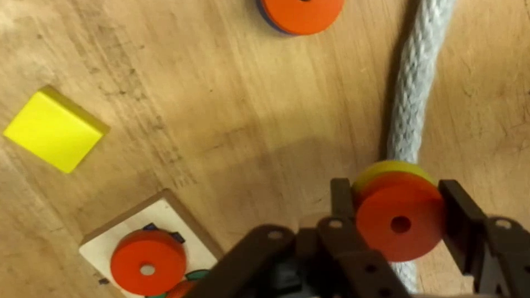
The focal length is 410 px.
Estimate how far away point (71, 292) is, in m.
0.233
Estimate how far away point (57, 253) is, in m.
0.223
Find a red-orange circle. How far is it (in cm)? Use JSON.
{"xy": [398, 203], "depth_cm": 14.6}
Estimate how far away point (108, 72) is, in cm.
19.2
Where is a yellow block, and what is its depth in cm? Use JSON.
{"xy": [53, 127], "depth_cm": 18.7}
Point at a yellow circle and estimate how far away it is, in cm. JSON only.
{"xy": [388, 165], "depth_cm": 16.0}
